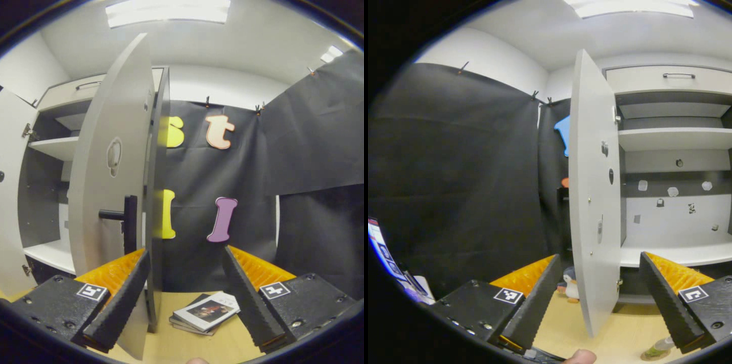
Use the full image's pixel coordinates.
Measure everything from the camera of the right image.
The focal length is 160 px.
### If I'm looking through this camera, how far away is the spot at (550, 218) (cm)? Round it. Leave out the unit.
109

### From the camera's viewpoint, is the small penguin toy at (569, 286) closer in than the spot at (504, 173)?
Yep.

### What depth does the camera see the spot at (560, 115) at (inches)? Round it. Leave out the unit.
45

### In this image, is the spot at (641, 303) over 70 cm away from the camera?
Nope.

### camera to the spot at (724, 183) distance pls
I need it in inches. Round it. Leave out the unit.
14

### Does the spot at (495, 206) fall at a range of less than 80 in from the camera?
Yep.

